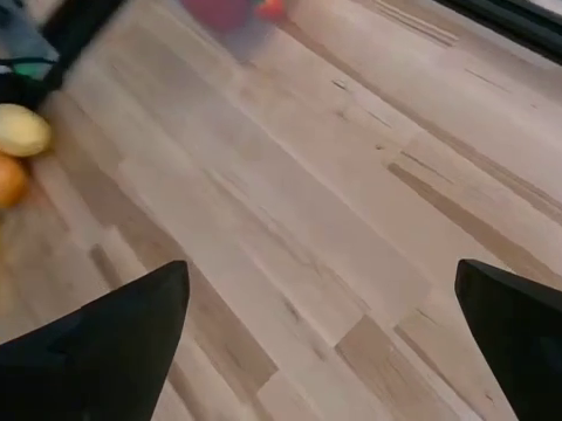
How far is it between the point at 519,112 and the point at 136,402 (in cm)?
31.2

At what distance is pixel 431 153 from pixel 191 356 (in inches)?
10.54

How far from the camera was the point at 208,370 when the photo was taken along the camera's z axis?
12.97 inches

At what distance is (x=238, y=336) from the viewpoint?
0.326m

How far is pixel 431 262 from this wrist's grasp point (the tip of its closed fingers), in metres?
0.199

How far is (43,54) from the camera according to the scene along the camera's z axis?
48.3cm

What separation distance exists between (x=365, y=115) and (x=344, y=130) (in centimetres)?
2.2

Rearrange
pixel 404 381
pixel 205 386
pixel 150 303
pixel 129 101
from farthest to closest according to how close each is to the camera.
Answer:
pixel 129 101, pixel 205 386, pixel 404 381, pixel 150 303

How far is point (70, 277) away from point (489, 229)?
0.408 meters

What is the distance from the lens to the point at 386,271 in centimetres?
29.1

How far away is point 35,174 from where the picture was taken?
47.4 cm

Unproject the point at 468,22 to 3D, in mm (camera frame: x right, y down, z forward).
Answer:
(156, -156, 309)

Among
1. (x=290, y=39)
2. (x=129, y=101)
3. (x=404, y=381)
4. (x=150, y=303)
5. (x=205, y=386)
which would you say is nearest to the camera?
(x=150, y=303)

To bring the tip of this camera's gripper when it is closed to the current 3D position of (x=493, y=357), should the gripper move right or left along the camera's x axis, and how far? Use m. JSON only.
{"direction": "right", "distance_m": 0.037}

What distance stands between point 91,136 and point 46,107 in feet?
0.339

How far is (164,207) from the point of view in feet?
1.271

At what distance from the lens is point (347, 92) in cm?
33.8

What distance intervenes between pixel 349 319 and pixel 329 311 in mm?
17

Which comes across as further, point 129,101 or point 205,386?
point 129,101

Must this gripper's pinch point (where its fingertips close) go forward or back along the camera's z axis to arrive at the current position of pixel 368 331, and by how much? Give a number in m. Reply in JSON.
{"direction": "forward", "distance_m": 0.178}

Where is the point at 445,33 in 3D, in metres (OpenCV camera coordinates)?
(0.139, -0.150, 0.315)

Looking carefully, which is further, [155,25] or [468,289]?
[155,25]

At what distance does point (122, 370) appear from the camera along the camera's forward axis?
0.073 meters

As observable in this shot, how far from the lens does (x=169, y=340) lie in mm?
94

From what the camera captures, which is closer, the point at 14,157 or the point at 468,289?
the point at 468,289

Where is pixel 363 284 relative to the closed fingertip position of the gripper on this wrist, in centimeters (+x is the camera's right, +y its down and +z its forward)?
(5.0, 4.0, 18.7)

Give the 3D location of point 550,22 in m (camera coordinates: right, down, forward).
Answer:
(0.201, -0.140, 0.274)
